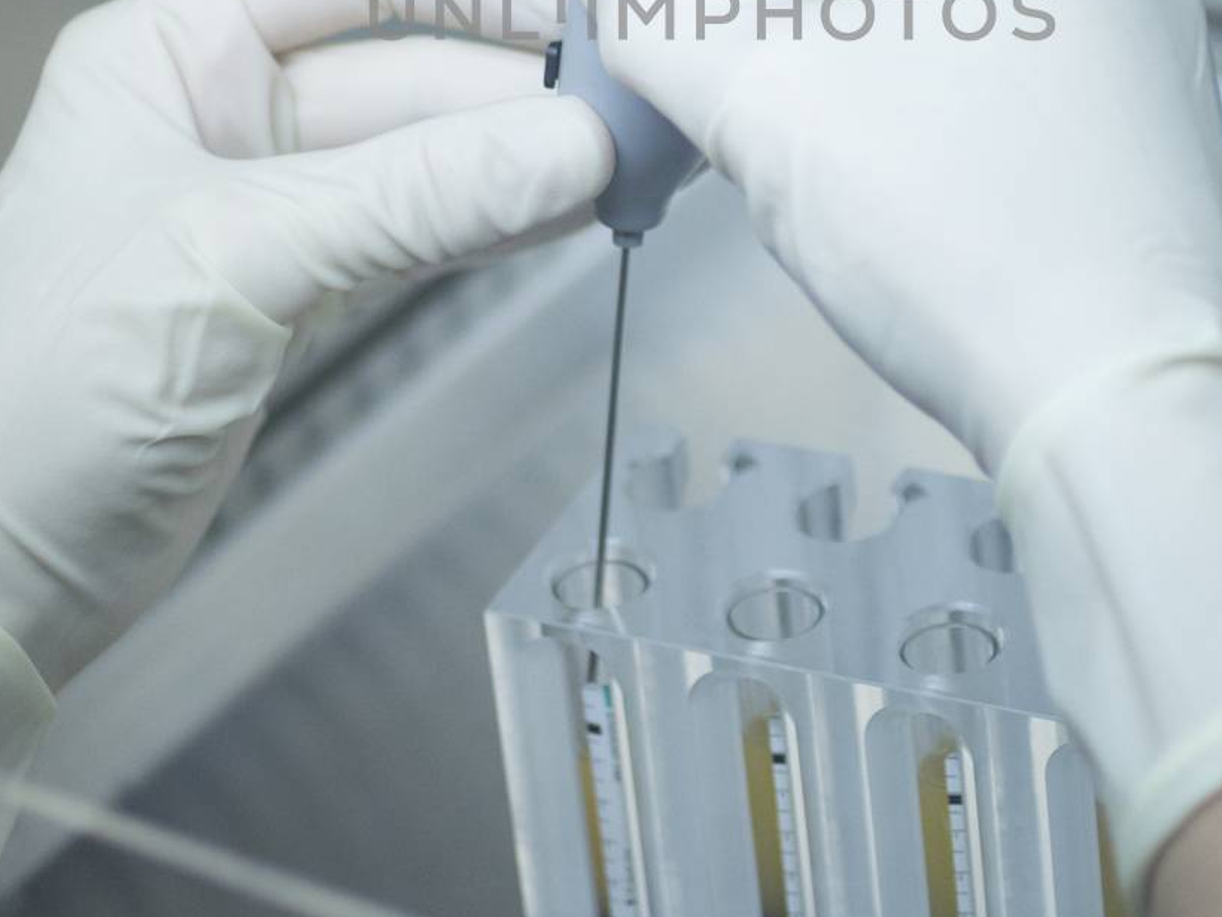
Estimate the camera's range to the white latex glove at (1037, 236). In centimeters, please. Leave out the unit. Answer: 46.2
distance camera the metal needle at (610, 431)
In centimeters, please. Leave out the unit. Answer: 52.4
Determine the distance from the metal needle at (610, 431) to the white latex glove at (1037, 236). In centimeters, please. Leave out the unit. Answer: 9.4
